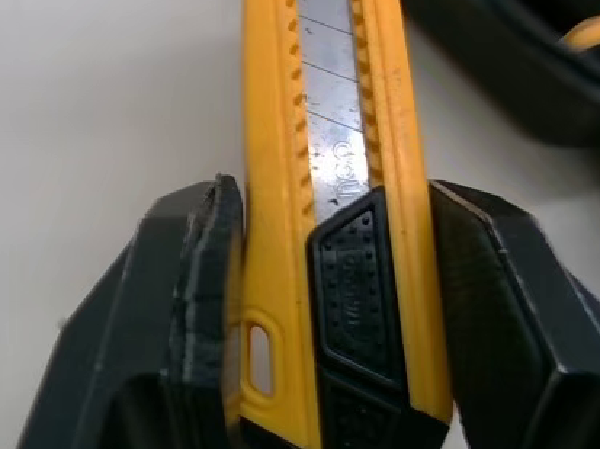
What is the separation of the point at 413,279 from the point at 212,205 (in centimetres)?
3.2

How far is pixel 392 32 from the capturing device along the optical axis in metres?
0.11

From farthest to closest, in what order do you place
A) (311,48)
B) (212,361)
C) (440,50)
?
(440,50) > (311,48) > (212,361)

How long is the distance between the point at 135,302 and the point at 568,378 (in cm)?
4.7

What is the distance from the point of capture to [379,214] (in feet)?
0.30

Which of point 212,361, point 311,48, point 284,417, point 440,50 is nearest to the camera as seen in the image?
point 212,361

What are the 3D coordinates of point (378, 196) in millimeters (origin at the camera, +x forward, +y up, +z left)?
(94, 5, -13)

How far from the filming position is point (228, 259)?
0.239 feet

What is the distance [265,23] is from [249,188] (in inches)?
1.42

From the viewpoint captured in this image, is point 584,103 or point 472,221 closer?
point 472,221

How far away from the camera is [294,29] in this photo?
114 mm

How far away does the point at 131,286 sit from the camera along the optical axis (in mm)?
66

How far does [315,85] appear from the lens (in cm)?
10.9

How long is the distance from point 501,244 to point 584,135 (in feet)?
0.32

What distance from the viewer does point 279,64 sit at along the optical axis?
110 mm

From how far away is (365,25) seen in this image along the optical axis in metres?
0.11

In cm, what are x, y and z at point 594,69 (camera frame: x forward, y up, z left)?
(13.9, 3.8, -7.2)

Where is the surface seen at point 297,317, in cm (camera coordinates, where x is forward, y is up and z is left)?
(8.8, -1.4, 0.1)

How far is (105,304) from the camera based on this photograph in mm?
65

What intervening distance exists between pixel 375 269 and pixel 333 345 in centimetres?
1.3

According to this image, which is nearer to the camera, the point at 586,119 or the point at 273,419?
the point at 273,419

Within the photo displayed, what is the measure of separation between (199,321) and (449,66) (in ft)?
0.45
